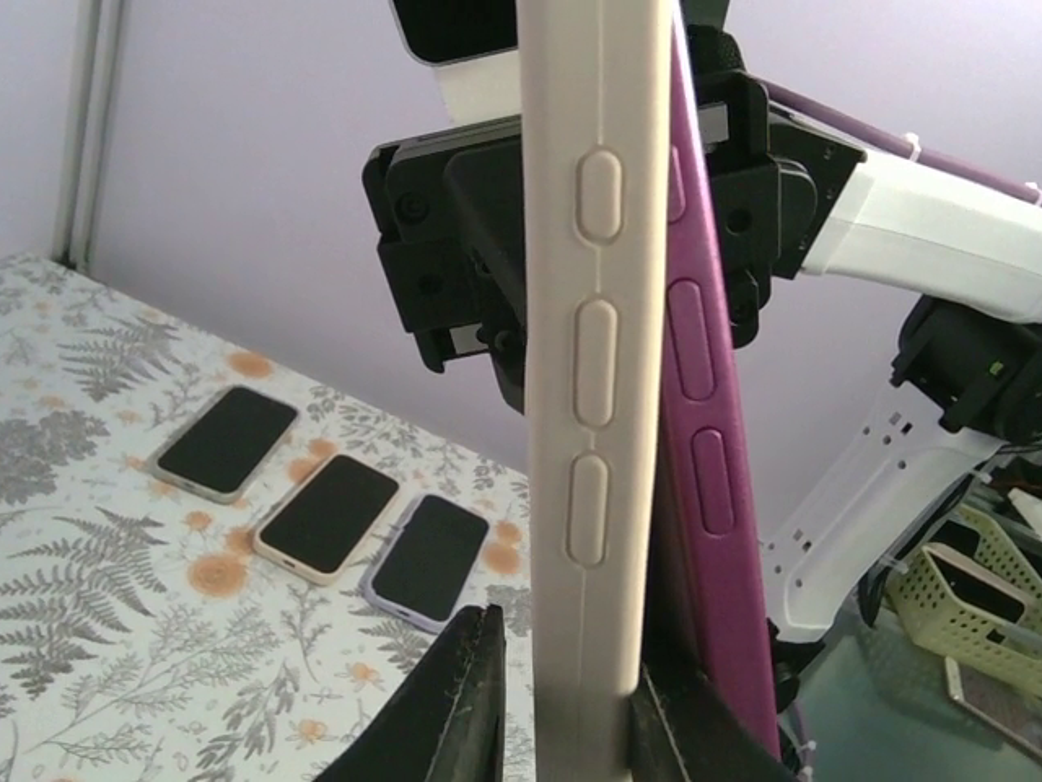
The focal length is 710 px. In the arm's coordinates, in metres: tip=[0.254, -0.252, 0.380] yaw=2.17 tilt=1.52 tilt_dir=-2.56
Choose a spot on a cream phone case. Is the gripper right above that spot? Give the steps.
Cream phone case: at (591, 44)
Going straight down, the gripper lands at: (558, 644)
Error right in the picture: about -0.025 m, after correcting for the viewing angle (in raw pixels, the point is right of the landing spot)
Error up in the picture: about -0.005 m, after correcting for the viewing angle (in raw pixels, the point is above the landing spot)
Picture right, in the arm's axes = (cos(yaw), sin(yaw)) = (cos(2.17), sin(2.17)) = (-0.564, 0.826)
Picture up, in the arm's axes = (-sin(yaw), cos(yaw)) = (-0.826, -0.564)
Move = error right * picture right + error up * picture up = -0.025 * (-0.564, 0.826) + (-0.005) * (-0.826, -0.564) = (0.018, -0.018) m
Goal = tip + move = (0.254, -0.252) + (0.018, -0.018) = (0.272, -0.270) m
Length of the move = sqrt(0.018^2 + (-0.018)^2) = 0.025 m
Lined up (within 0.02 m)? 0.025 >= 0.02, so no
